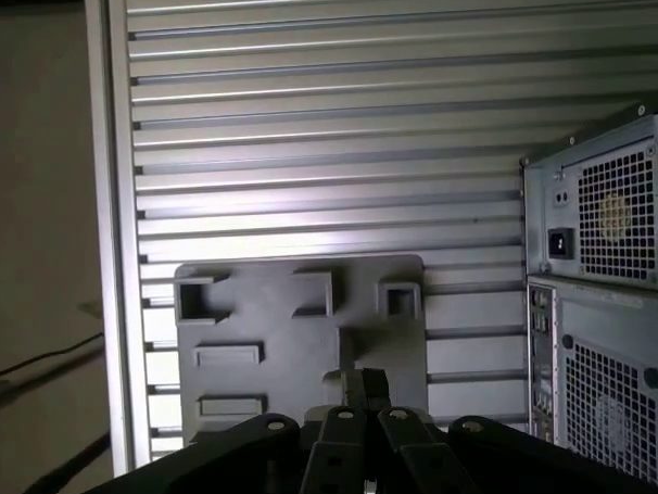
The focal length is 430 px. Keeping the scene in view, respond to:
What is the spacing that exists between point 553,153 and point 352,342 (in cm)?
21.4

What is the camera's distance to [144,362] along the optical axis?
1.264ft

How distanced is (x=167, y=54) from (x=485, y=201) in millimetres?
310

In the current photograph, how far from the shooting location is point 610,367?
25.3 centimetres

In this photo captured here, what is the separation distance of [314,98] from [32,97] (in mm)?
1177

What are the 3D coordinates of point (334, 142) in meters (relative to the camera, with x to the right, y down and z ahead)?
(0.005, -0.091, 0.378)

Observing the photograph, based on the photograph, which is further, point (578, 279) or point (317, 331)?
point (317, 331)

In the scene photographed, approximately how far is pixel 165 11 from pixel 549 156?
34.7 cm

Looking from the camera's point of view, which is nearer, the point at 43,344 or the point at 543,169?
the point at 543,169

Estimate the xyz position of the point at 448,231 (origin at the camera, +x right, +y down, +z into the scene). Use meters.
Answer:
(0.105, -0.013, 0.375)

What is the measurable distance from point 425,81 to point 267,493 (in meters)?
0.352

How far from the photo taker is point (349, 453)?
3.61 inches

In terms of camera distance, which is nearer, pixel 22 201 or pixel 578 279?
pixel 578 279

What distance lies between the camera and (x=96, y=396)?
1186 mm

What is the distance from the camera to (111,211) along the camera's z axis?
1.262 ft

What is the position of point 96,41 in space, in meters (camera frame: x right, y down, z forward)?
(-0.208, -0.183, 0.382)

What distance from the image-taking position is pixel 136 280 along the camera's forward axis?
385 mm

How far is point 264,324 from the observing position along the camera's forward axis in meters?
0.373

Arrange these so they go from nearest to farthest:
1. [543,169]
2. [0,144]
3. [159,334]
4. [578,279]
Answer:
[578,279], [543,169], [159,334], [0,144]

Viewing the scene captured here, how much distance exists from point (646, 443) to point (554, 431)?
0.323 feet

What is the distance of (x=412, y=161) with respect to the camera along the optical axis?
37.5cm

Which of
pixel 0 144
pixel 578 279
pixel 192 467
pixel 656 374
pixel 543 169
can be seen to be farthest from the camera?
pixel 0 144

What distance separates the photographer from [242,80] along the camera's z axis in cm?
38.0
